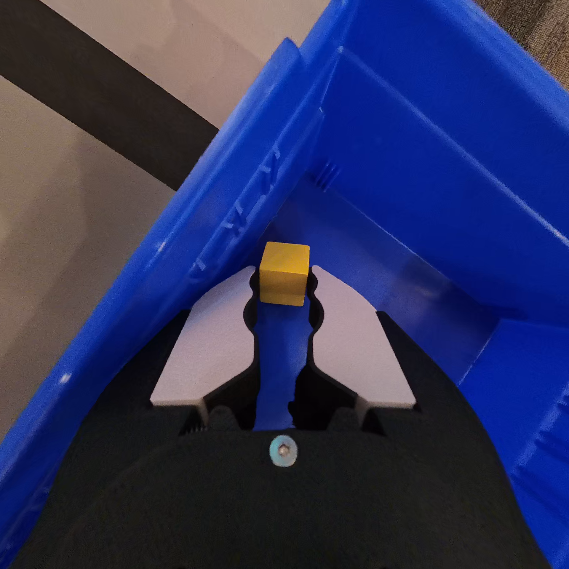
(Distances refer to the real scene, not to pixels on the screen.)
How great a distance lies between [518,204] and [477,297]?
0.10 m

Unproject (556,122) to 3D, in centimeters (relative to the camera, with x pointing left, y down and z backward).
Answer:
(-7.6, -4.6, -6.7)

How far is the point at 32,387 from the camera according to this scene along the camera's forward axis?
0.492 ft

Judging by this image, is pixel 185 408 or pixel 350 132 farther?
pixel 350 132

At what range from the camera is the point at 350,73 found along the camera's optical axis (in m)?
0.09

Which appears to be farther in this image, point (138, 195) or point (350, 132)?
point (138, 195)

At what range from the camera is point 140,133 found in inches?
5.80

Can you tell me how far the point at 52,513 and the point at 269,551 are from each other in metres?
0.04

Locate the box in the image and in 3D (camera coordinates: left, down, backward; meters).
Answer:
(431, 153), at (-0.060, -0.053, -0.097)

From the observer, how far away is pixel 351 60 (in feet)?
0.27

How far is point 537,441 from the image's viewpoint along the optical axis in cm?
13.0

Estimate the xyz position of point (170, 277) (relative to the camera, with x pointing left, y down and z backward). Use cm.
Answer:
(3.4, -0.2, -7.0)

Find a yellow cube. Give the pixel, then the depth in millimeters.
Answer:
[284, 274], 120 millimeters

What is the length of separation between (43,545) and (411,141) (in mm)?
149

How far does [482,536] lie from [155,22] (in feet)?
0.82

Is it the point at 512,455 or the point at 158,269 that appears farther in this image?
the point at 512,455

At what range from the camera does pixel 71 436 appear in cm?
7.4

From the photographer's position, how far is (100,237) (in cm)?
14.9

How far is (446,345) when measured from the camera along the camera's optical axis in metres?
0.18
